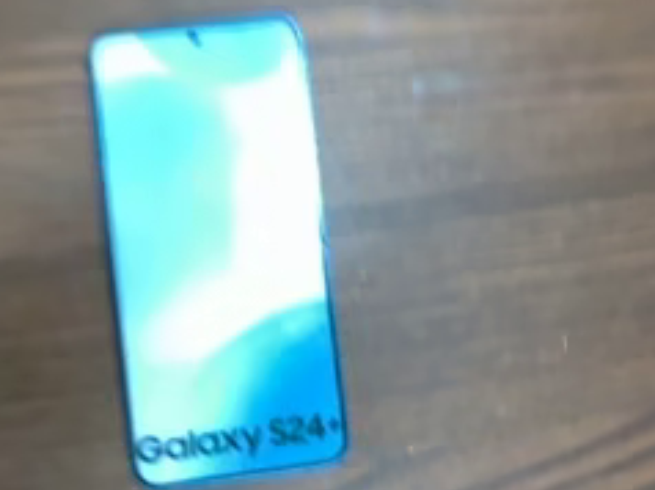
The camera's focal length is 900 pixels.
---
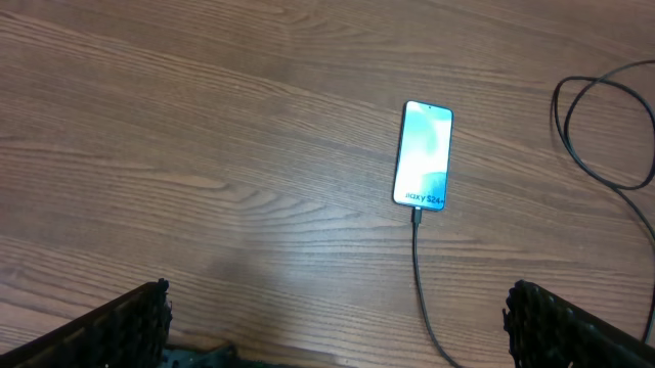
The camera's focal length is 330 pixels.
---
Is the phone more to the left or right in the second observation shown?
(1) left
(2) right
2
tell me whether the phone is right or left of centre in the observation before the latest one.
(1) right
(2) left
2
